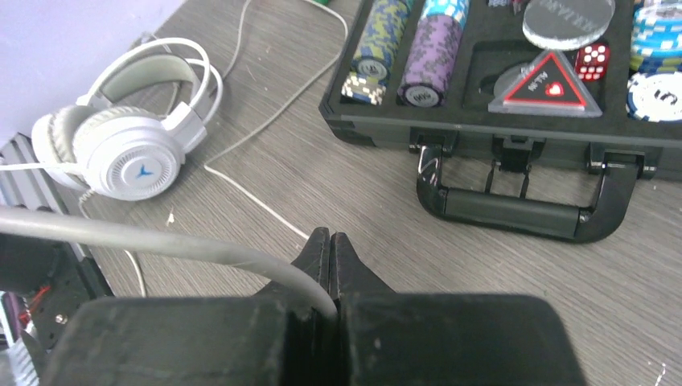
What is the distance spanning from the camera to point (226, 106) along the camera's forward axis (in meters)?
0.435

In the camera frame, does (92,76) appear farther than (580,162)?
Yes

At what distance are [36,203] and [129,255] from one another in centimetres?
23.0

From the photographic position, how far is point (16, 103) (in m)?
0.560

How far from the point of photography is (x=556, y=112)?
0.242 metres

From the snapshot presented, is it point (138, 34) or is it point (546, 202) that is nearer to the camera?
point (546, 202)

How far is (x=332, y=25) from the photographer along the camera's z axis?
42.8 centimetres

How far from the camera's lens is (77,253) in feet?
1.377

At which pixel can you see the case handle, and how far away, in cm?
[515, 211], 25.1 cm

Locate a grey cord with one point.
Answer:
[153, 237]

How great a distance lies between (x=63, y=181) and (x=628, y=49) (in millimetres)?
525

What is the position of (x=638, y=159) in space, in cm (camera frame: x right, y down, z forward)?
(19.0, -2.4, 21.6)

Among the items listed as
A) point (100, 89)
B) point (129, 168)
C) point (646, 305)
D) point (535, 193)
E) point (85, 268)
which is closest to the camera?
point (646, 305)

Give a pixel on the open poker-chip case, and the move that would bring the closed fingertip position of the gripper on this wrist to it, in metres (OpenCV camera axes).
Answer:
(482, 137), offset (0.112, -0.062, 0.109)

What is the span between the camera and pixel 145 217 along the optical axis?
405 millimetres

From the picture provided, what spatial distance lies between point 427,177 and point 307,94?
19.1cm

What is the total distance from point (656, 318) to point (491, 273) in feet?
0.321

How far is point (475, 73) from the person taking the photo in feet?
0.928

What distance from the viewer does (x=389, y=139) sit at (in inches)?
12.02

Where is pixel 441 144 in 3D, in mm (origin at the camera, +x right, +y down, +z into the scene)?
(80, -40, 264)
